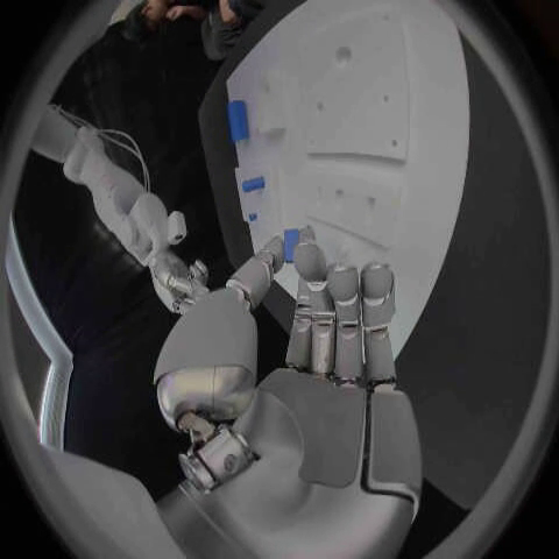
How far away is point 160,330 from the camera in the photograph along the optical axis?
86.4 centimetres

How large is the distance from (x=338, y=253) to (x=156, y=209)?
1.103 ft

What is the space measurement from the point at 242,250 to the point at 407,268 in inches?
19.83

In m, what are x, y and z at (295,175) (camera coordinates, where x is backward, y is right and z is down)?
(-0.202, 0.018, -0.117)

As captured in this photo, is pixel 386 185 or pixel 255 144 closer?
pixel 386 185

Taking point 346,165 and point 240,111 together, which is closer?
point 346,165

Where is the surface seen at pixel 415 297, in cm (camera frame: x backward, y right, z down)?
(-12.7, 13.6, 1.4)

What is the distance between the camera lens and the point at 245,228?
1.478ft

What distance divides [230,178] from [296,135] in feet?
1.016

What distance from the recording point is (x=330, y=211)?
17.3cm

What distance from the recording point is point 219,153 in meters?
0.408

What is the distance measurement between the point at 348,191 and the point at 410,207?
6.2cm

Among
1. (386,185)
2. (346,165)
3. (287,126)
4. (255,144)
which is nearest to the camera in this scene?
(386,185)

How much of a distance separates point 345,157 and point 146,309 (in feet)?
4.603

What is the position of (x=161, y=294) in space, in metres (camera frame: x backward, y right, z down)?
(-0.280, -0.259, 0.024)

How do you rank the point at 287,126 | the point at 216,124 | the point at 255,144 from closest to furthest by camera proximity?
1. the point at 287,126
2. the point at 255,144
3. the point at 216,124

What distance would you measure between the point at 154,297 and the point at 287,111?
1352mm

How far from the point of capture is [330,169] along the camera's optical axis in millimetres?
153

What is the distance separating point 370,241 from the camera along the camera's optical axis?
0.150m

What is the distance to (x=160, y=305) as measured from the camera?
0.972 m

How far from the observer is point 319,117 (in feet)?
0.425

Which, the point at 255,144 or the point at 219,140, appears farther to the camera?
the point at 219,140

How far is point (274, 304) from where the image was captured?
0.483 meters
